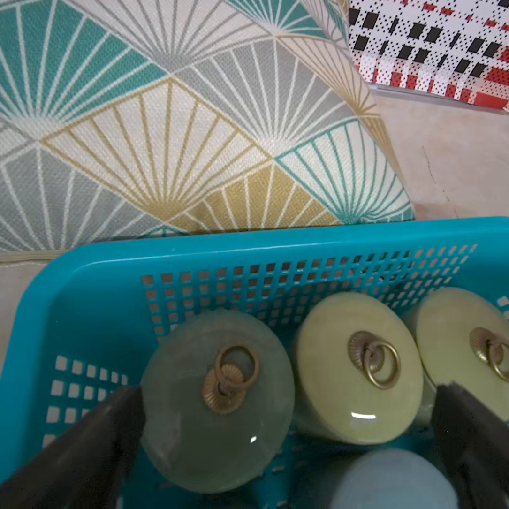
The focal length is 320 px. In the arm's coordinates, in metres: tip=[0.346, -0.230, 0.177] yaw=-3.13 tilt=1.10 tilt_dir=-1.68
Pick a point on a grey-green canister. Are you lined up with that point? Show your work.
Grey-green canister: at (216, 398)
Spot straight below the gripper: (251, 426)
Error right in the image ≈ -0.018 m
Error up in the image ≈ 0.010 m
Image right, in the arm's axes = (cos(yaw), sin(yaw)) = (cos(-3.13), sin(-3.13)) = (-1.000, -0.012)
Image up, in the arm's axes = (-sin(yaw), cos(yaw)) = (0.012, -1.000)
Move = error right × image right + error up × image up = -0.018 × (-1.000, -0.012) + 0.010 × (0.012, -1.000) = (0.018, -0.010) m
Target = tip + move = (0.346, -0.230) + (0.018, -0.010) = (0.364, -0.240) m
Distance to move = √(0.018² + (-0.010)²) = 0.021 m
Lined up (within 0.02 m)? 0.021 ≥ 0.02, so no
